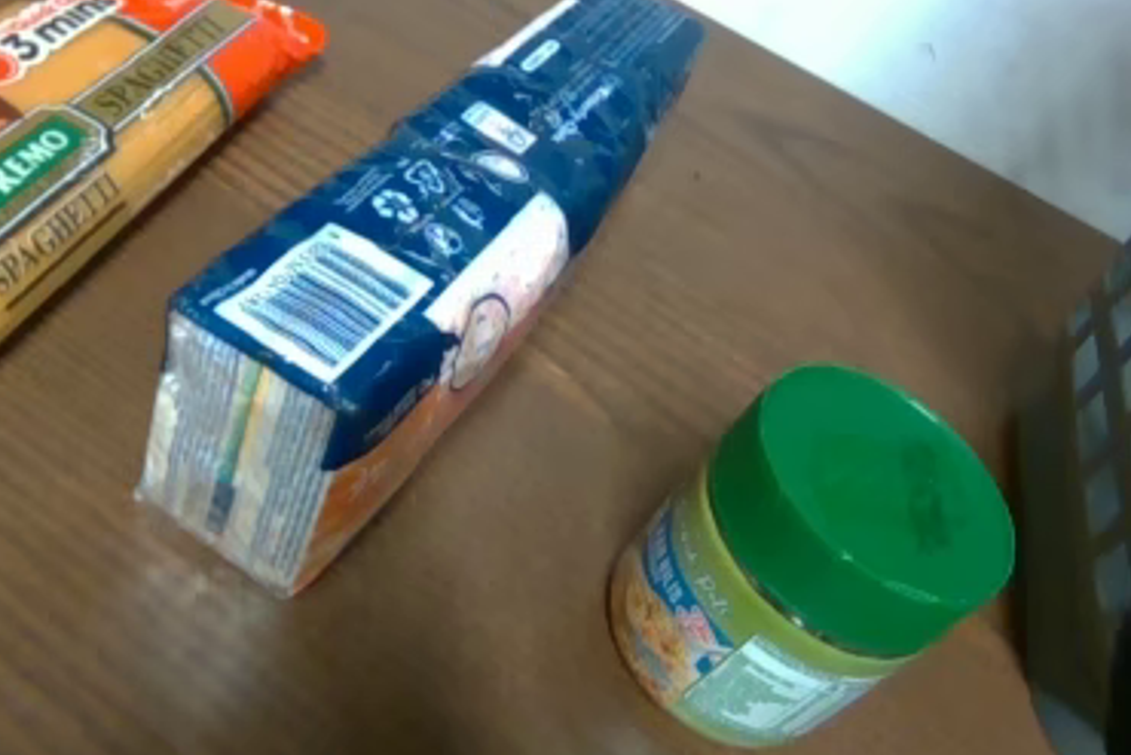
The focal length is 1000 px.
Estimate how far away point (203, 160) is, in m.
0.358
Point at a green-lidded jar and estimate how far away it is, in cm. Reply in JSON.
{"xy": [802, 570], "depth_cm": 21.5}
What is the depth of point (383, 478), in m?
0.248
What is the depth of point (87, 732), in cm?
21.4
